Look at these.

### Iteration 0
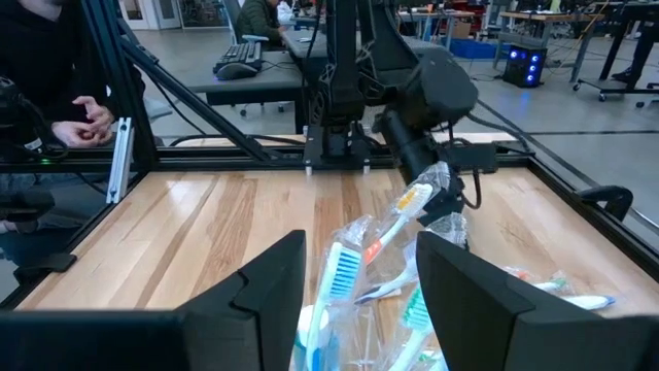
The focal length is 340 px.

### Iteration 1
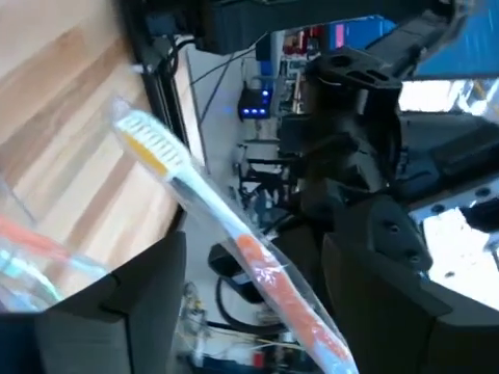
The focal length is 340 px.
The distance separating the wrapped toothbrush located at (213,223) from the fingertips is 26 mm.

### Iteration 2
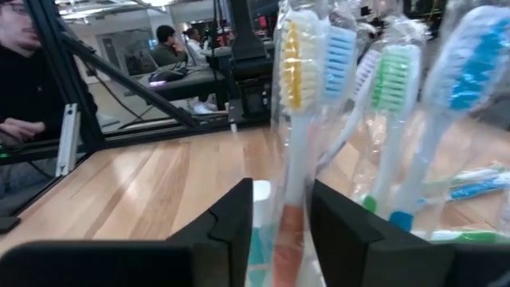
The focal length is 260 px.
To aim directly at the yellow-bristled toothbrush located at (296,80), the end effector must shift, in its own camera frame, up.

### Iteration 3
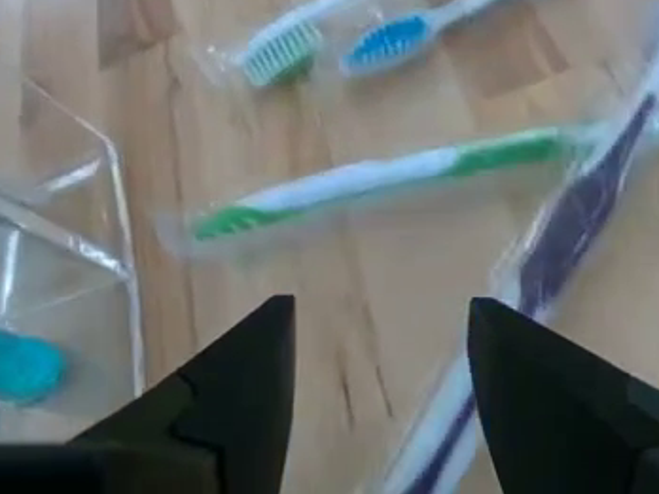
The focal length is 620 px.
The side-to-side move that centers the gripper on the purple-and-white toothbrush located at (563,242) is 43 mm right.

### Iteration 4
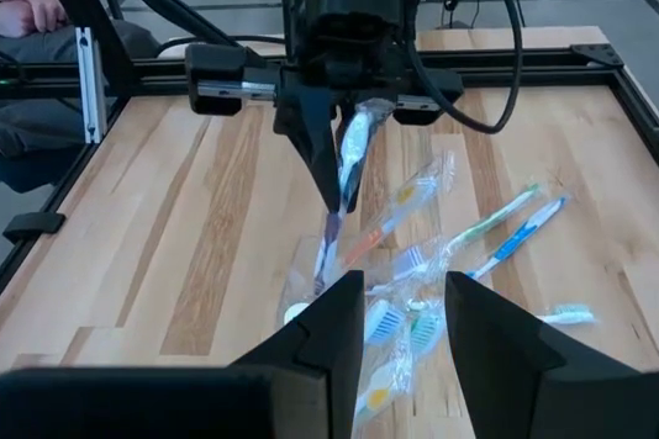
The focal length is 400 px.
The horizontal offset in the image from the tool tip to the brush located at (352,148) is 20 mm left.
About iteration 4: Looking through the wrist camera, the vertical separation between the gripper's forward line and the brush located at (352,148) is 9 mm up.
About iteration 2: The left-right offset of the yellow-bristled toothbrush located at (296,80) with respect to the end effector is 3 mm right.
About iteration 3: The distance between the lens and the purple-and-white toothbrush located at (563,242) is 138 mm.
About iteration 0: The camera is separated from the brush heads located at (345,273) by 175 mm.
